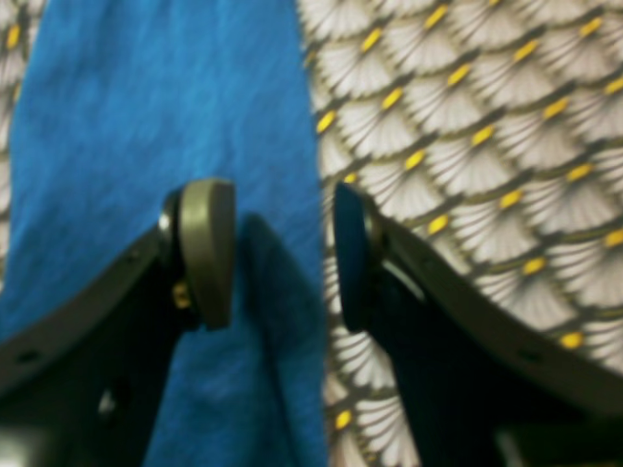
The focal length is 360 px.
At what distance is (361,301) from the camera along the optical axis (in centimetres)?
9.1

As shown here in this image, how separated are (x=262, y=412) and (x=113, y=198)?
9.8 cm

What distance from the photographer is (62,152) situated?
132 millimetres

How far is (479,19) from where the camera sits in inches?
6.10

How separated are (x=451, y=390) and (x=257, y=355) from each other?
7.8 cm

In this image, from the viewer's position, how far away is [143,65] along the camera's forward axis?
0.14 metres

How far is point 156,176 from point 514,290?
0.466 feet

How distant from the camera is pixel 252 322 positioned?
130 mm

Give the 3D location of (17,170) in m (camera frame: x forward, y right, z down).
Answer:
(0.129, -0.115, -0.025)

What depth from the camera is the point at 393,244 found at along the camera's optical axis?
83 millimetres

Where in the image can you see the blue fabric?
(145, 117)

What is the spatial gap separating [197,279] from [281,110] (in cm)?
8.7

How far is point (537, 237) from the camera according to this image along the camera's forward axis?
0.14 meters

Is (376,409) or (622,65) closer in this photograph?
(376,409)

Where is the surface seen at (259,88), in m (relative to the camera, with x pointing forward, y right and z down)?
(0.143, -0.022, -0.059)

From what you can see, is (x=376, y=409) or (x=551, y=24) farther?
(x=551, y=24)

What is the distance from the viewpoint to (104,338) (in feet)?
0.20
